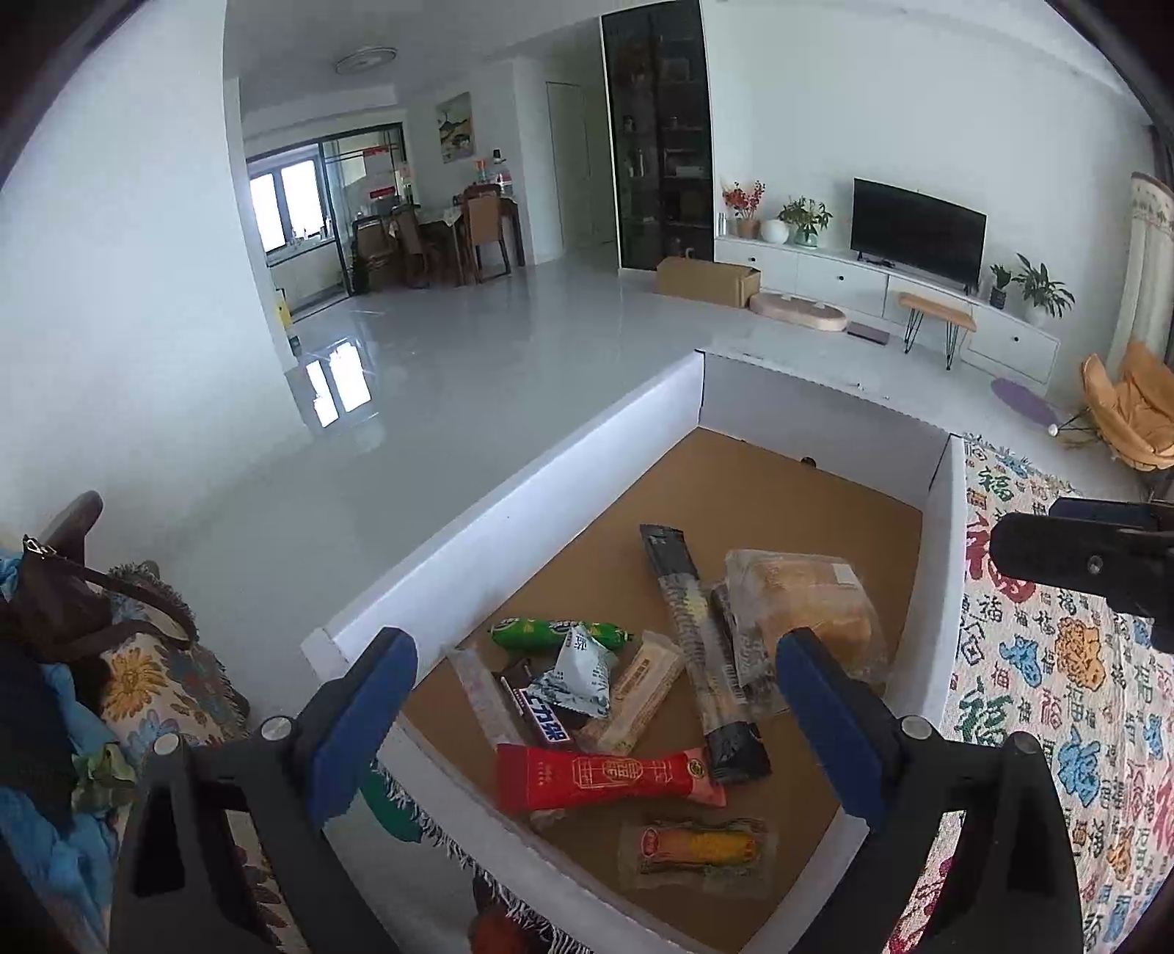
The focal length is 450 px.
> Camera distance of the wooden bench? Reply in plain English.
Looking through the camera, the wooden bench is about 1673mm away.
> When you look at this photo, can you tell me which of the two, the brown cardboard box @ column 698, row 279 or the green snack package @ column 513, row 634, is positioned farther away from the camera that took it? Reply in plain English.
In this photo, of the brown cardboard box @ column 698, row 279 and the green snack package @ column 513, row 634, the more distant one is the brown cardboard box.
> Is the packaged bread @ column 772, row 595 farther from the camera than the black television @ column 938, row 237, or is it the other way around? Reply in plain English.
Of the packaged bread @ column 772, row 595 and the black television @ column 938, row 237, the one farther from the camera is the black television.
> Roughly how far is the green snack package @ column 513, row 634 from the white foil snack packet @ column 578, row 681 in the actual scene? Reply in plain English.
The 3D distance between the green snack package @ column 513, row 634 and the white foil snack packet @ column 578, row 681 comes to 71mm.
